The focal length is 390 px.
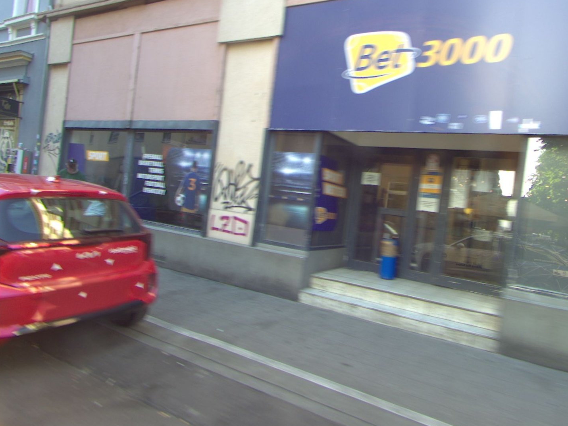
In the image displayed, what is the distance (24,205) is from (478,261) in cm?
980

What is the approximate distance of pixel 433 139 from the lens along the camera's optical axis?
611cm

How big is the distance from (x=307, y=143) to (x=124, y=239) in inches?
130

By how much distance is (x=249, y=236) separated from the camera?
21.0 ft

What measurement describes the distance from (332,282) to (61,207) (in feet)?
11.7

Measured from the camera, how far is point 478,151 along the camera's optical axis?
18.8 feet

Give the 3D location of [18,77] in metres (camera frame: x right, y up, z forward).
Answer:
(-6.64, 3.28, 10.65)

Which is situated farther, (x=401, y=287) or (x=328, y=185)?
(x=328, y=185)

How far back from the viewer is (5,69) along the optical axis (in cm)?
1130

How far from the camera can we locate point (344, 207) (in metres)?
6.89

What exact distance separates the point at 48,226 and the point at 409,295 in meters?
4.16

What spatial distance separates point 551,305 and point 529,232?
0.85 metres

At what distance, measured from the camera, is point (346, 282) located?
562cm

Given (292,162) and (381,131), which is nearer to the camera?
(381,131)

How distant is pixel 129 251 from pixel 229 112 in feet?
11.6

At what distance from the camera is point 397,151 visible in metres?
6.43

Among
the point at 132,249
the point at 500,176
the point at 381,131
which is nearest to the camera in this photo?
the point at 132,249

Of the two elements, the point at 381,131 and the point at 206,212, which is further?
the point at 206,212

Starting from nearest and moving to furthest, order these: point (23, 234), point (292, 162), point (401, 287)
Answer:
point (23, 234), point (401, 287), point (292, 162)

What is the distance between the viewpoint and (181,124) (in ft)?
24.1

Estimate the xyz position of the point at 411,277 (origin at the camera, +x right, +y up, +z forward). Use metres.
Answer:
(2.09, -1.02, 6.21)

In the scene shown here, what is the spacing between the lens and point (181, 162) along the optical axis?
7.42m

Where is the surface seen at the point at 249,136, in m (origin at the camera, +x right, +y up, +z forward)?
(-0.55, 1.20, 6.52)
